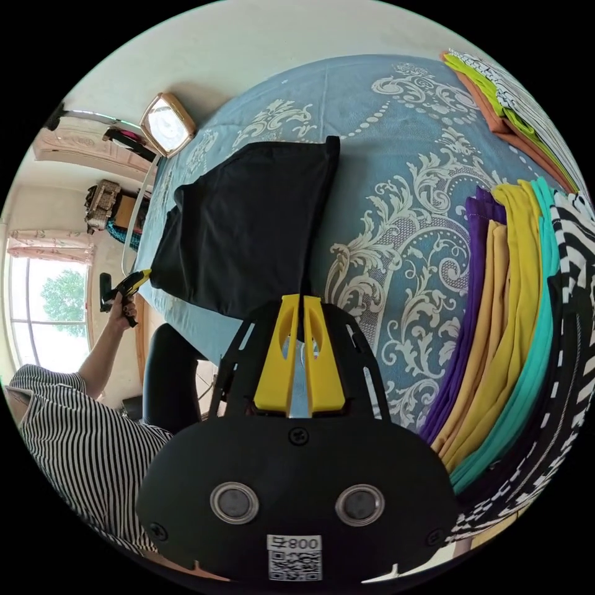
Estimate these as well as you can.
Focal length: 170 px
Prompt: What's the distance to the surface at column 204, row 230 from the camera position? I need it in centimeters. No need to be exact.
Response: Its depth is about 45 centimeters.

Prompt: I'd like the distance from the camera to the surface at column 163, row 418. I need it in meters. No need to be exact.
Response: Somewhere near 0.40 meters.

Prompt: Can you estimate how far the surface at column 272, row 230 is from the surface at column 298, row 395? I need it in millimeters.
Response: It comes to 315 millimeters.

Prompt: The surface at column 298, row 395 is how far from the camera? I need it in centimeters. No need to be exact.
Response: Around 29 centimeters.

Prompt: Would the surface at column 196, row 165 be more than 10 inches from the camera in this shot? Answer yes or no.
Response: Yes.

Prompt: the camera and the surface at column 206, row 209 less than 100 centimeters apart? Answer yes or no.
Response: Yes.

